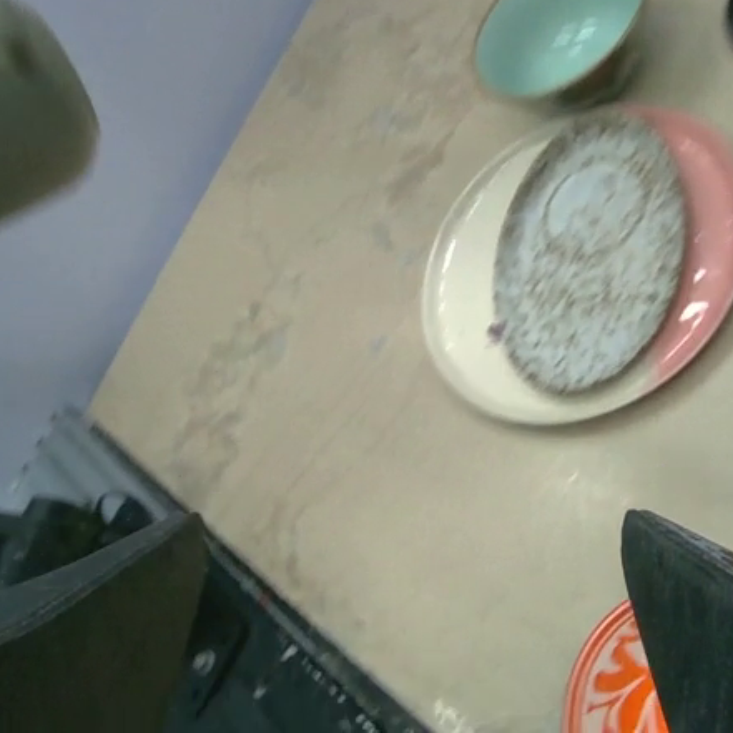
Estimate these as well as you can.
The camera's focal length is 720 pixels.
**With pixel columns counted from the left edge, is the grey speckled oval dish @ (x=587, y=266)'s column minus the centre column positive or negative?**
positive

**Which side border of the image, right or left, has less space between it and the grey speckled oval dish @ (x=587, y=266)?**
right

